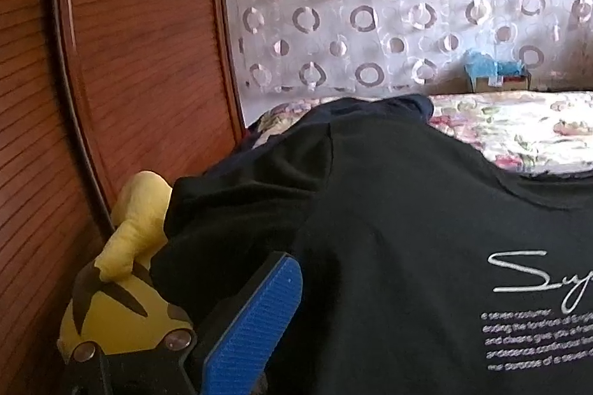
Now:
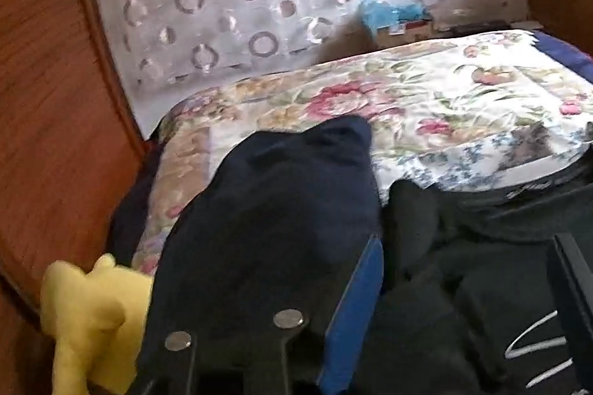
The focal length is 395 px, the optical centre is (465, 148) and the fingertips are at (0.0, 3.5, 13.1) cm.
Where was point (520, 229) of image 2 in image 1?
[531, 194]
